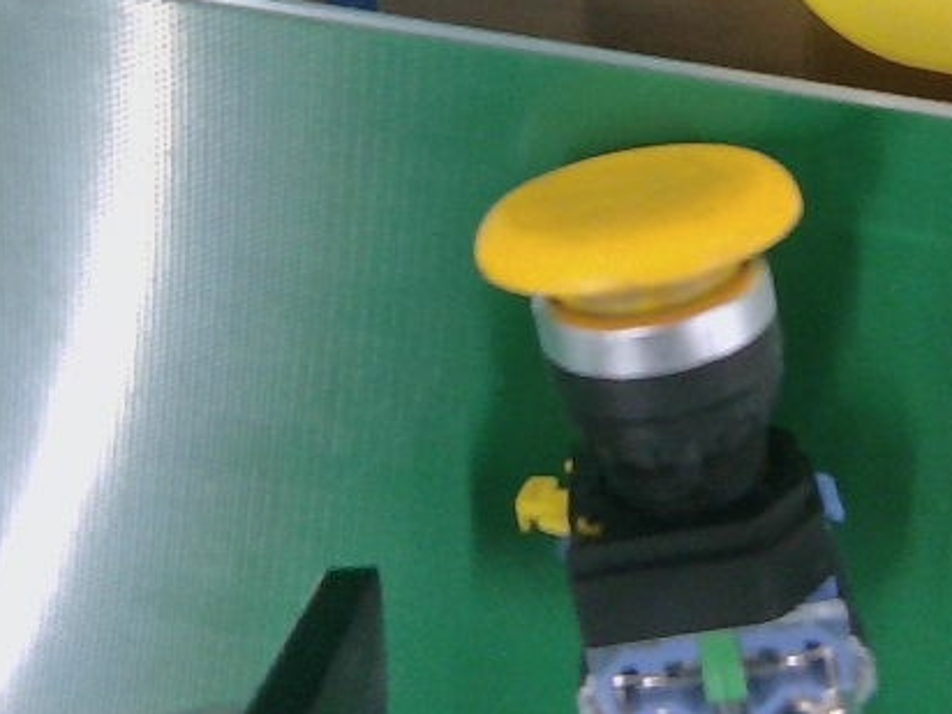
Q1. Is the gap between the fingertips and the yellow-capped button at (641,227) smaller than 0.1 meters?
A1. Yes.

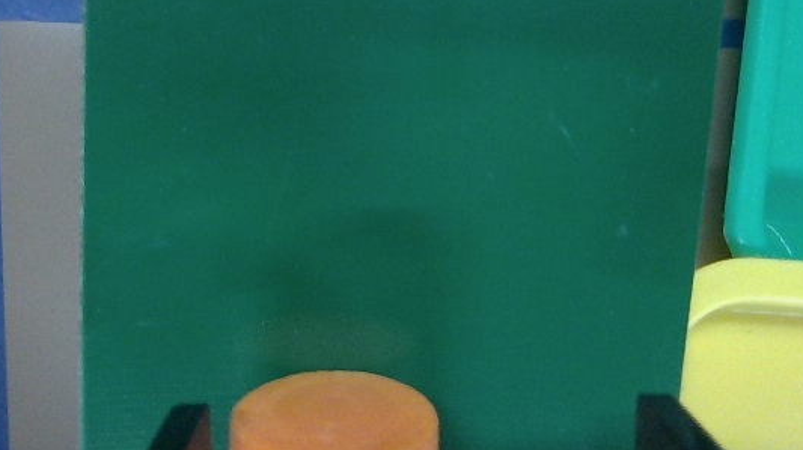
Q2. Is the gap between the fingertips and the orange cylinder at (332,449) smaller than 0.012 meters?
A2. No.

